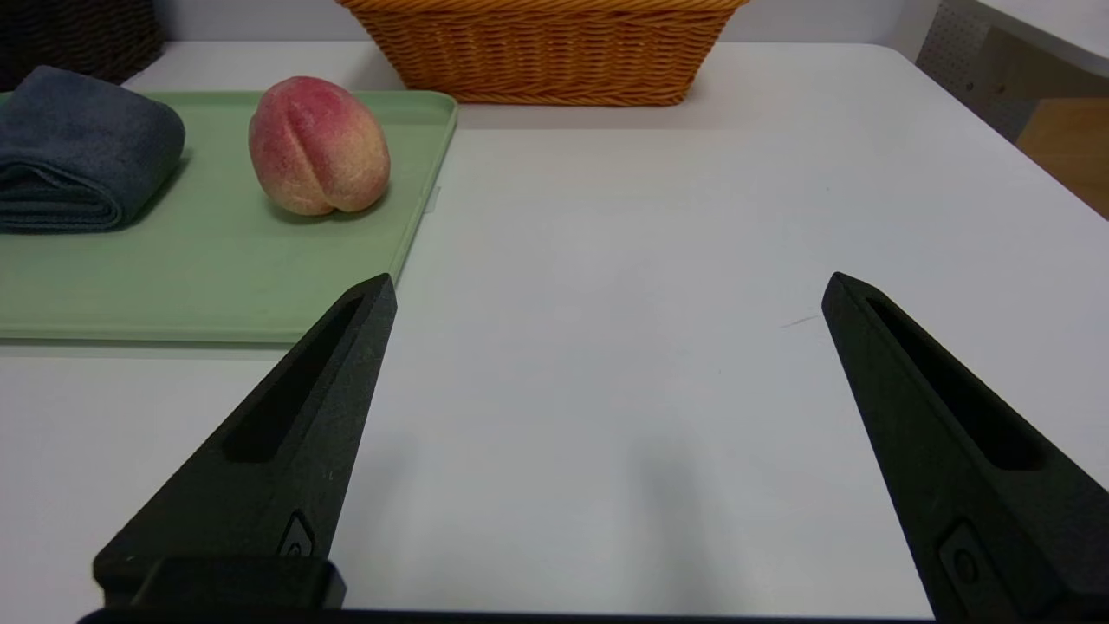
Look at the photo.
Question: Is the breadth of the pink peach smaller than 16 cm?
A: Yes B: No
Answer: A

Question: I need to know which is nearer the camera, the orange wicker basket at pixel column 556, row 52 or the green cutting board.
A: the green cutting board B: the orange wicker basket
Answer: A

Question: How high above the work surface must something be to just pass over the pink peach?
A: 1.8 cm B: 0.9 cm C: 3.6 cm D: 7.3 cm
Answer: D

